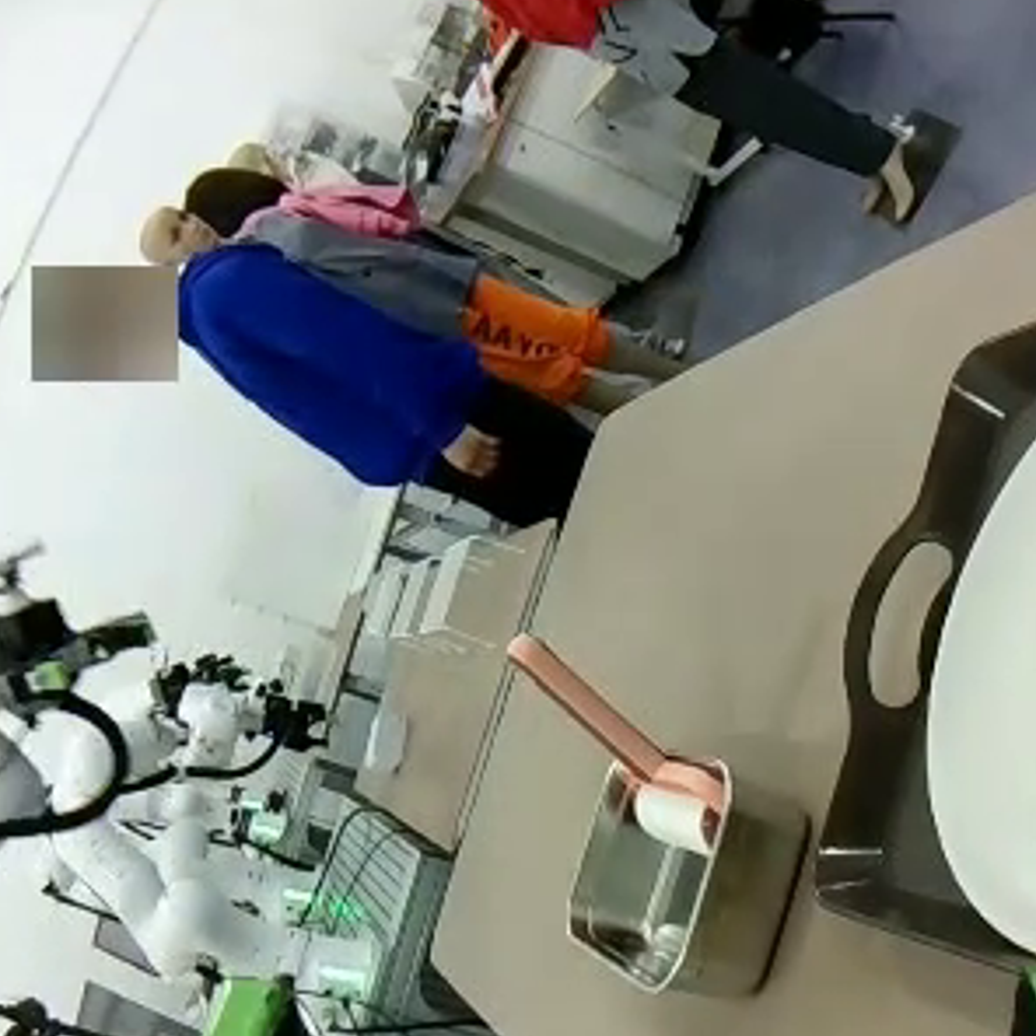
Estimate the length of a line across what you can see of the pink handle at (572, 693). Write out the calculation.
Real span ~ 10.9 cm
Endpoints: (513, 640), (658, 772)
Apparent span = sqrt((658 - 513)**2 + (772 - 640)**2) = 196 px
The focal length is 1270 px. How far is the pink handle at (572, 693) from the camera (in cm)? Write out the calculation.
Distance from the camera = focal length * real span / apparent span = 1270 * 10.9 / 196 = 70.6 cm
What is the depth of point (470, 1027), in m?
2.244
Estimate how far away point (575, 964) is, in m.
0.895
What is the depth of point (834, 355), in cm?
84.0
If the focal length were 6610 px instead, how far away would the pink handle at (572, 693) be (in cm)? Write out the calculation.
Distance from the camera = focal length * real span / apparent span = 6610 * 10.9 / 196 = 367.6 cm
